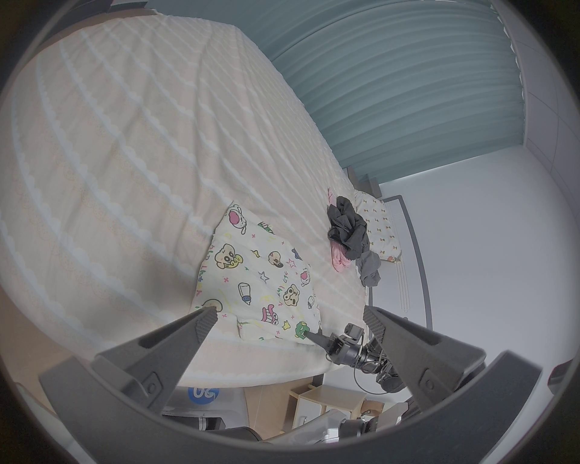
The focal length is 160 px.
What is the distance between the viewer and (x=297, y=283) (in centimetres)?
34.1

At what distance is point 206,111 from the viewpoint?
0.29 meters

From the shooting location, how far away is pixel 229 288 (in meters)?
0.21

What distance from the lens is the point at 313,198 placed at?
25.46 inches

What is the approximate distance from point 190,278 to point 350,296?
77.3cm

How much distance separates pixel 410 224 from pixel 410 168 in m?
0.74

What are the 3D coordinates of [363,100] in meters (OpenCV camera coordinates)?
(0.643, -1.133, 1.016)

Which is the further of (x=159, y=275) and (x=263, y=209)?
(x=263, y=209)

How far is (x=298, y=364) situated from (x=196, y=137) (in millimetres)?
603

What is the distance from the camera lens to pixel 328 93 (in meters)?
1.04

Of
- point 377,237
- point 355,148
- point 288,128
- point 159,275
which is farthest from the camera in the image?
point 355,148

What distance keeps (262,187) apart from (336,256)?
43.4 centimetres

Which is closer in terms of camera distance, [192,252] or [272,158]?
[192,252]

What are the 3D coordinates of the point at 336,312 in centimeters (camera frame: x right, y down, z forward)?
(19.9, 33.5, 59.2)

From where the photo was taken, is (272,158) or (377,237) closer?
(272,158)

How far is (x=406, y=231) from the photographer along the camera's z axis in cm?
119.7

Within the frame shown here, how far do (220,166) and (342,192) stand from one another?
925mm

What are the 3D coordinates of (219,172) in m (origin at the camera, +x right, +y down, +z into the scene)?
(-0.144, -0.124, 0.298)

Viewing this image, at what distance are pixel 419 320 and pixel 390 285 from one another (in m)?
0.34

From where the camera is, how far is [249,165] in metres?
0.38

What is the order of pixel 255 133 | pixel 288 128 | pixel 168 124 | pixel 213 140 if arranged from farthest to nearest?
pixel 288 128, pixel 255 133, pixel 213 140, pixel 168 124

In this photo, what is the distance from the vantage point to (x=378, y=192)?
1.58m

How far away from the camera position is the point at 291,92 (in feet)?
2.73
